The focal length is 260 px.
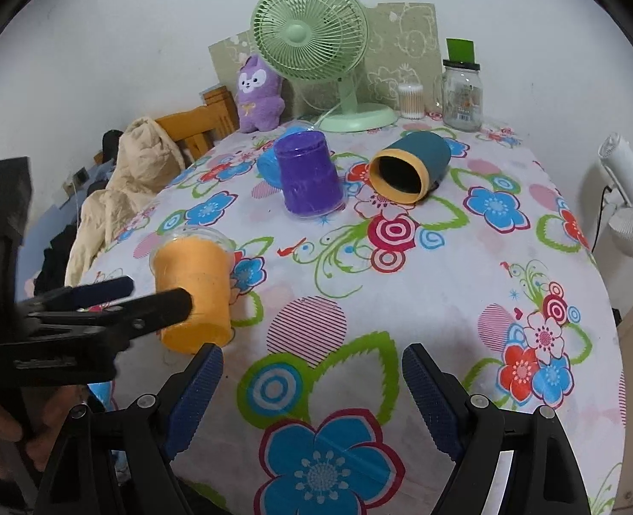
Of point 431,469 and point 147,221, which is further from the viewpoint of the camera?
point 147,221

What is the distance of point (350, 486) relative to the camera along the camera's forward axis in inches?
4.09

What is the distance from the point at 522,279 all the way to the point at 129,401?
35.4cm

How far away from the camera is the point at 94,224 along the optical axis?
486 mm

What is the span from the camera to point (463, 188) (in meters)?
0.271

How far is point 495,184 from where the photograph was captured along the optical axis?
0.270 meters

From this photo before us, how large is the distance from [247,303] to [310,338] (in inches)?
2.64

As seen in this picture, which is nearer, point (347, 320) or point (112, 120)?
point (347, 320)

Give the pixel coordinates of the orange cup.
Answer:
(195, 292)

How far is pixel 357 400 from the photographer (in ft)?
0.467

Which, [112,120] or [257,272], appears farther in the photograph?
[112,120]

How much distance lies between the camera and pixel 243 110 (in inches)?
22.47

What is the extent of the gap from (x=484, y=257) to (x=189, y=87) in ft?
2.954

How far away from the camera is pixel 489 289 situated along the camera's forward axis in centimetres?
17.4

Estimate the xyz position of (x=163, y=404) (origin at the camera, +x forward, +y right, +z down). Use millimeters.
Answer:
(64, -49, 46)

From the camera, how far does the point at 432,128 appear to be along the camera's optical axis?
42.9 centimetres

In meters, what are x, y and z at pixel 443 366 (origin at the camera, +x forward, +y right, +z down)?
(0.144, 0.082, 0.068)

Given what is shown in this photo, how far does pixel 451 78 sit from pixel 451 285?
16.59 inches
